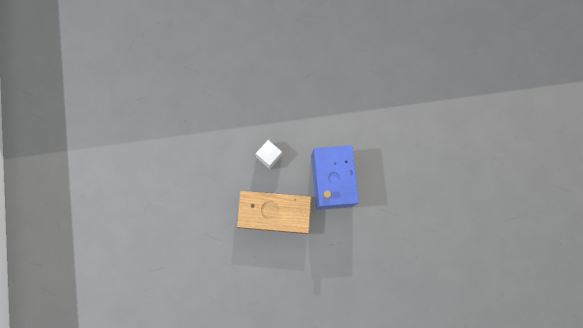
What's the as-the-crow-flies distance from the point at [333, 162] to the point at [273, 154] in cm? 12 centimetres
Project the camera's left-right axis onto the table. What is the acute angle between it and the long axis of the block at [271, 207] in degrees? 4 deg
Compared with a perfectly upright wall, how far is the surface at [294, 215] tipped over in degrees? 90 deg
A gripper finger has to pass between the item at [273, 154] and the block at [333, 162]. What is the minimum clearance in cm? 6 centimetres
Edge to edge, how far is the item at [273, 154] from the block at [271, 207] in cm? 5 centimetres
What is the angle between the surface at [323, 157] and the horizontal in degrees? 0 deg
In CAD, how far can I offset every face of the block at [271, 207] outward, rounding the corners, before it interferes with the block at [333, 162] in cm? 1 centimetre
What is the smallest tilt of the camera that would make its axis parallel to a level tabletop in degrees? 78 deg
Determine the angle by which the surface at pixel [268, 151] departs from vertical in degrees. 90 deg
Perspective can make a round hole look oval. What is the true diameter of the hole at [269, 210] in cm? 4 centimetres
